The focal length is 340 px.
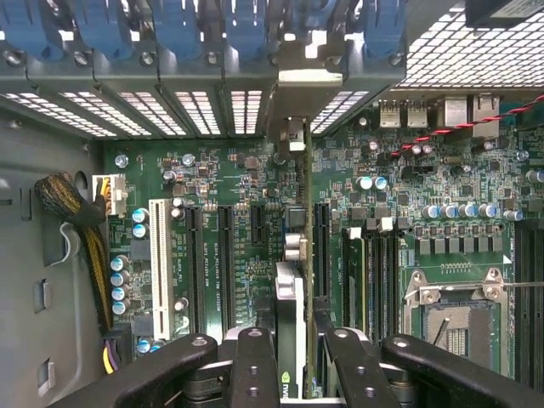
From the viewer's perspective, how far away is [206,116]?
0.160m

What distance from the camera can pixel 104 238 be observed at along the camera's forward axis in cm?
21.1

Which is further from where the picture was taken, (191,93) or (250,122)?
(250,122)

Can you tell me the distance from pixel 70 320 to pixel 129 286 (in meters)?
0.040

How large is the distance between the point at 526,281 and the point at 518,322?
1.18 inches

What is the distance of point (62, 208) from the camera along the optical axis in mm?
146

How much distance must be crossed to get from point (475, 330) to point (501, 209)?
87 millimetres

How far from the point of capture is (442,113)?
20.3cm

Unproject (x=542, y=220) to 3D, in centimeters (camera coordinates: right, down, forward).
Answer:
(18.1, 0.8, 22.0)

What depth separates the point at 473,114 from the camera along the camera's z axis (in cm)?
20.0

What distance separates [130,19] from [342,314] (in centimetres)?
20.2

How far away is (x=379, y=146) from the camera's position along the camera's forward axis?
226mm

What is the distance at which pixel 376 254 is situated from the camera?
8.83 inches

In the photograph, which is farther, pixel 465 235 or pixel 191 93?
pixel 465 235

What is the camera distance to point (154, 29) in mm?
95

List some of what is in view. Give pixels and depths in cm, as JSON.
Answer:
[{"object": "gpu", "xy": [290, 310], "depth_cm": 13.1}]

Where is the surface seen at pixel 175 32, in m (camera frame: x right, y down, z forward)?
(-0.028, -0.051, 0.096)

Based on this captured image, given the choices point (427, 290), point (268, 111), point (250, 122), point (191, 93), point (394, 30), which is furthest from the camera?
point (427, 290)
